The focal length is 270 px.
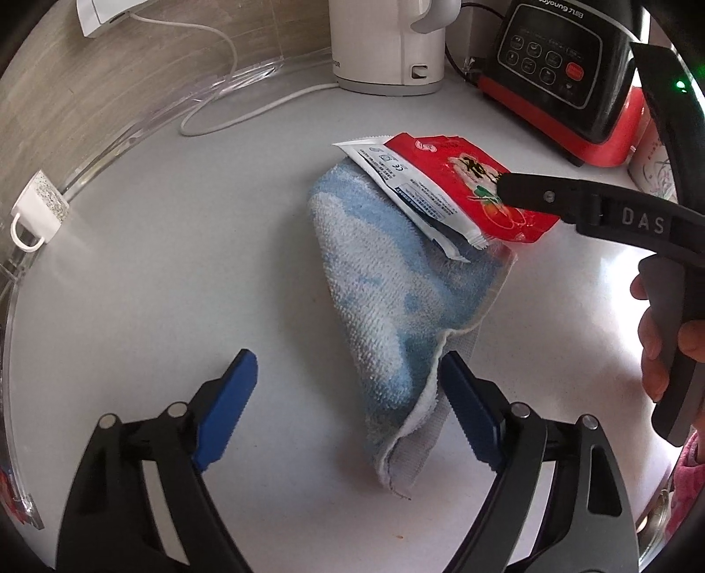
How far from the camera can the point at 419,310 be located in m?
0.111

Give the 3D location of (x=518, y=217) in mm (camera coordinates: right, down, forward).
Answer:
(110, -45, 146)

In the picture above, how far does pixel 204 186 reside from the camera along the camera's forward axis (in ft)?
0.651

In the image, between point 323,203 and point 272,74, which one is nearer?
point 323,203

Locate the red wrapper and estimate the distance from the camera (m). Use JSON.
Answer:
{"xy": [458, 168], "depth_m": 0.161}

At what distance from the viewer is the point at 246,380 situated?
9.5cm

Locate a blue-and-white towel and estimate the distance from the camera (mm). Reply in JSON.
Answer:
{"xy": [388, 291], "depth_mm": 106}

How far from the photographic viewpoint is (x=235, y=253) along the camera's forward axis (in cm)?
16.1

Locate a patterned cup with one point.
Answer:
(652, 163)

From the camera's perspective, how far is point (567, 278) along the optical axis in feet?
0.443

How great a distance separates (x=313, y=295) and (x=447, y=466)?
110mm

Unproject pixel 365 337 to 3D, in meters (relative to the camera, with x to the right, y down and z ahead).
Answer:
(0.006, 0.018, 0.096)

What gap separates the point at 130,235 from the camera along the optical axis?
0.184 metres

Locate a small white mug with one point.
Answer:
(38,214)

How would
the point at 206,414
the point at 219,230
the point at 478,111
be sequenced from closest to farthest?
the point at 206,414 → the point at 219,230 → the point at 478,111

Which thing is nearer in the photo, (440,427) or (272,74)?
(440,427)

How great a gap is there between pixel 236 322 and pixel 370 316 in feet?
0.264

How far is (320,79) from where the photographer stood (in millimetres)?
297

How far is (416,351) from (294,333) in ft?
0.206

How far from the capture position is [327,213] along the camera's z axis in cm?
12.1

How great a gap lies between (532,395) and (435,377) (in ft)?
0.225
